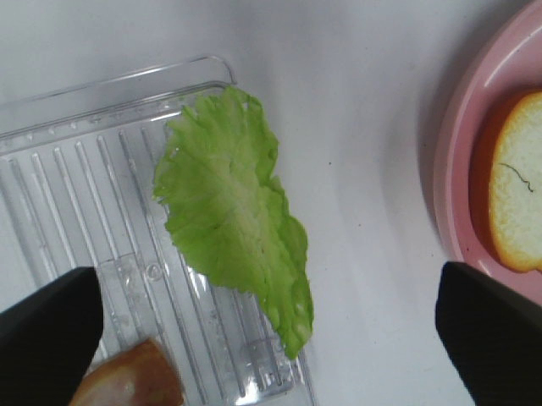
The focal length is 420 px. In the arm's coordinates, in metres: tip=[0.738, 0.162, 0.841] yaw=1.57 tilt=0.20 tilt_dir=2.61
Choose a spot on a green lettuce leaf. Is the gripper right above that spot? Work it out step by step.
Green lettuce leaf: at (234, 230)
Going straight down, the gripper lands at: (250, 222)
Error right in the picture: about -0.007 m
Error up in the picture: about -0.008 m
Picture right, in the arm's axes = (cos(yaw), sin(yaw)) = (cos(1.57), sin(1.57)) = (0.001, 1.000)
Picture up, in the arm's axes = (-sin(yaw), cos(yaw)) = (-1.000, 0.001)
Move = error right * picture right + error up * picture up = -0.007 * (0.001, 1.000) + (-0.008) * (-1.000, 0.001) = (0.008, -0.007) m
New position = tip + move = (0.738, 0.162) + (0.008, -0.007) = (0.746, 0.155) m
Length of the move = sqrt(0.008^2 + (-0.007)^2) = 0.011 m
Lined up (within 0.02 m)? 0.011 < 0.02, so yes
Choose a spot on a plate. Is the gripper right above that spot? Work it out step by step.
Plate: at (506, 67)
Going straight down, the gripper lands at: (250, 222)
Error right in the picture: about 0.137 m
Error up in the picture: about 0.076 m
Picture right, in the arm's axes = (cos(yaw), sin(yaw)) = (cos(1.57), sin(1.57)) = (0.001, 1.000)
Picture up, in the arm's axes = (-sin(yaw), cos(yaw)) = (-1.000, 0.001)
Move = error right * picture right + error up * picture up = 0.137 * (0.001, 1.000) + 0.076 * (-1.000, 0.001) = (-0.076, 0.137) m
New position = tip + move = (0.738, 0.162) + (-0.076, 0.137) = (0.662, 0.299) m
Length of the move = sqrt((-0.076)^2 + 0.137^2) = 0.157 m
Lined up (within 0.02 m)? 0.157 >= 0.02, so no
